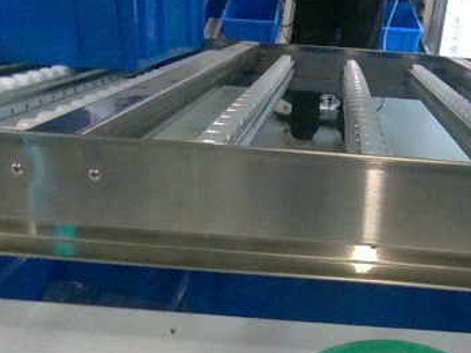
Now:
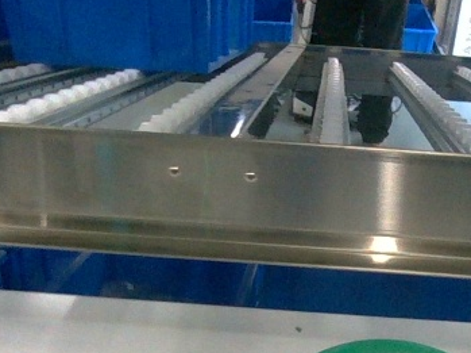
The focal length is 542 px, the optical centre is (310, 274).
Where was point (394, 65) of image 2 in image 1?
[348, 63]
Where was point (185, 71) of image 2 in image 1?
[115, 68]
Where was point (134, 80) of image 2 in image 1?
[59, 77]
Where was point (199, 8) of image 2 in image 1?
[124, 4]
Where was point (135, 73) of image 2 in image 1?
[62, 70]
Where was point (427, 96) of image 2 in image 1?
[356, 94]
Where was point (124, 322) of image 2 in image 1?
out of view
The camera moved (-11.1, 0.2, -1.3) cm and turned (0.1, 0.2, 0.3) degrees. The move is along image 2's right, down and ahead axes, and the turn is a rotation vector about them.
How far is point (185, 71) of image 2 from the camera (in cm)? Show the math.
Same point in image 1: (115, 68)
Lens distortion: small
Corrected for the turn = (115, 68) rotated by (-0.1, -0.2, -0.3) degrees = (112, 70)
Shift in x = 112 - 185 = -73 px
Pixels from centre = 112 - 310 = -198 px
Depth = (focal length * move right - pixels from centre * move ahead) / shift = (542 * (-11.1) - (-198) * (-1.3)) / (-73) = (-6016.2 - 257.4) / (-73) = -6273.6 / (-73) = 85.9 cm
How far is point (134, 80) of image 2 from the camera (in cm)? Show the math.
Same point in image 1: (59, 77)
Lens distortion: small
Corrected for the turn = (59, 77) rotated by (-0.1, -0.2, -0.3) degrees = (56, 79)
Shift in x = 56 - 134 = -78 px
Pixels from centre = 56 - 310 = -254 px
Depth = (focal length * move right - pixels from centre * move ahead) / shift = (542 * (-11.1) - (-254) * (-1.3)) / (-78) = (-6016.2 - 330.2) / (-78) = -6346.4 / (-78) = 81.4 cm
